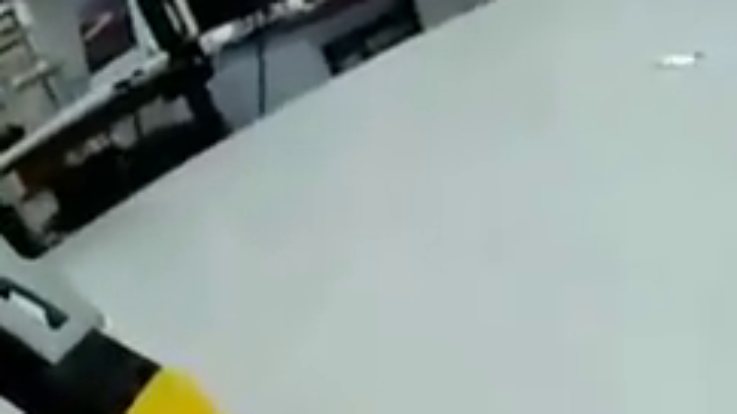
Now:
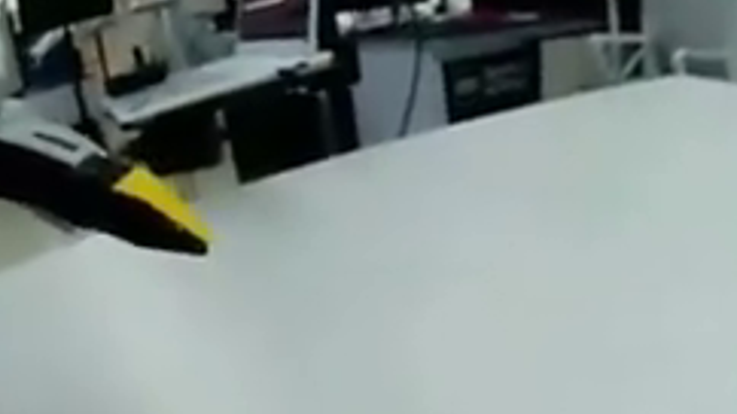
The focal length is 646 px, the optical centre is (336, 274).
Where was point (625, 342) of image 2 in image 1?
[513, 232]
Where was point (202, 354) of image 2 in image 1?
hidden
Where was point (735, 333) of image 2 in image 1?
[648, 183]
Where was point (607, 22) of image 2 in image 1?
out of view
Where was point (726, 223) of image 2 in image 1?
[615, 83]
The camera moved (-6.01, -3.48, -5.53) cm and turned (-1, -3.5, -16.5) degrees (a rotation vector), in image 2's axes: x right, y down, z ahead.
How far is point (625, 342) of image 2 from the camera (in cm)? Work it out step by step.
Same point in image 1: (513, 232)
Lens distortion: too large to triangulate
Depth ≈ 32.1 cm
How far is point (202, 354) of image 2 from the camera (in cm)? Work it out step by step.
Same point in image 1: hidden, so can't triangulate
Depth ≈ 37.2 cm
